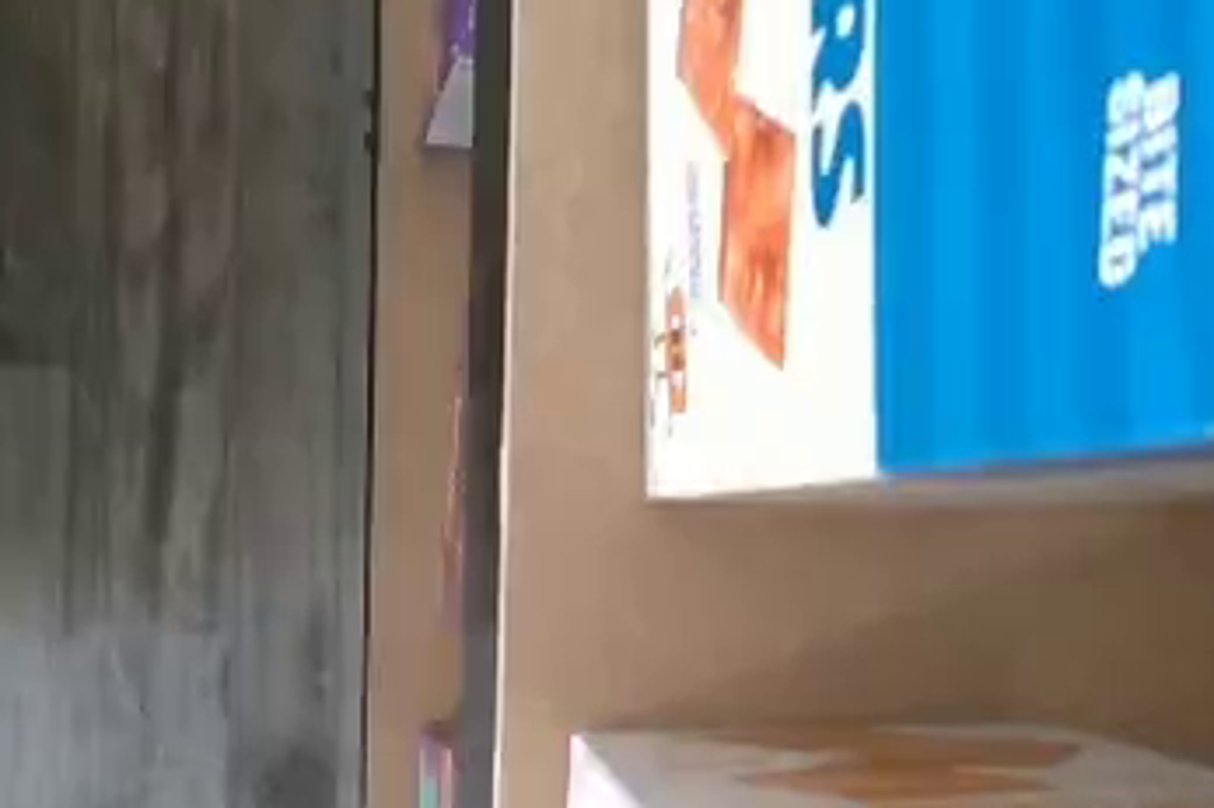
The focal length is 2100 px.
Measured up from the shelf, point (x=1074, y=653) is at 0.0 centimetres.
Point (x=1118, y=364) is 19.2 centimetres above the shelf.
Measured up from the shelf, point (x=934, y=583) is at 0.0 centimetres.
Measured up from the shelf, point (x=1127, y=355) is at 19.4 centimetres.
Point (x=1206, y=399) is 20.6 centimetres above the shelf.
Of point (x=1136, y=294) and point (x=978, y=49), point (x=1136, y=294) is higher.
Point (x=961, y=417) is 15.9 centimetres above the shelf.
